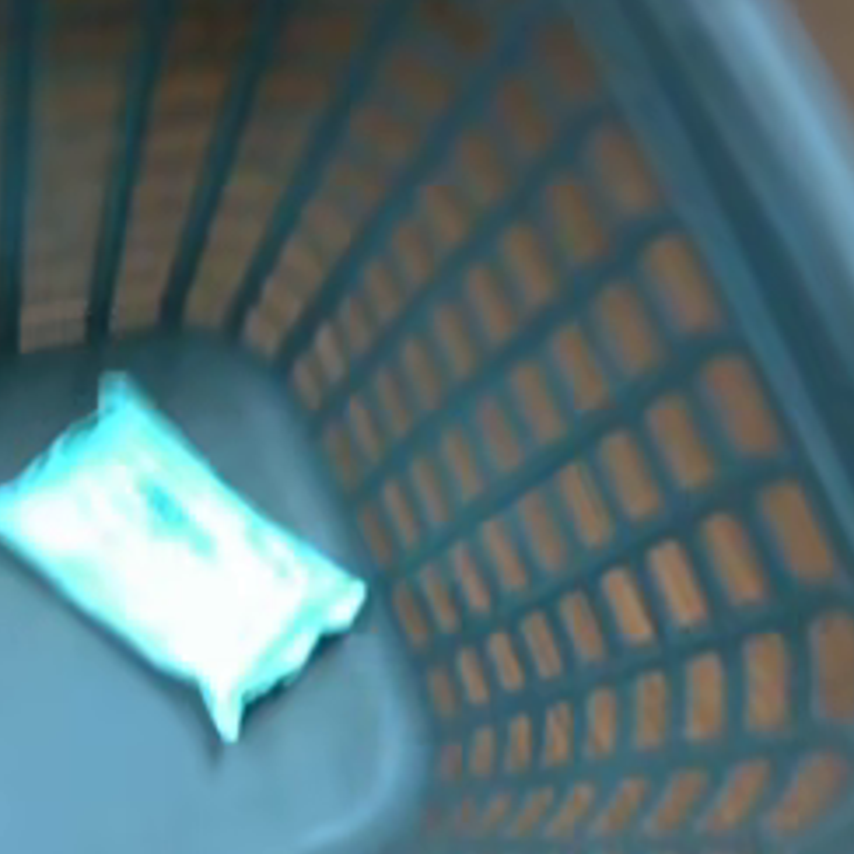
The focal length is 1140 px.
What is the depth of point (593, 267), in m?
0.31
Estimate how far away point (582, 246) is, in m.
0.31
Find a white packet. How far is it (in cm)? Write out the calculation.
Location: (152, 544)
Edge pixels: (50, 448), (300, 668)
Size in pixels = √((300 − 50)² + (668 − 448)²) = 333 px
Real size ≈ 12.4 cm
Depth = focal length × real size ÷ size in pixels = 1140 × 12.4 ÷ 333 = 42.5 cm
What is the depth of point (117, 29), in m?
0.31
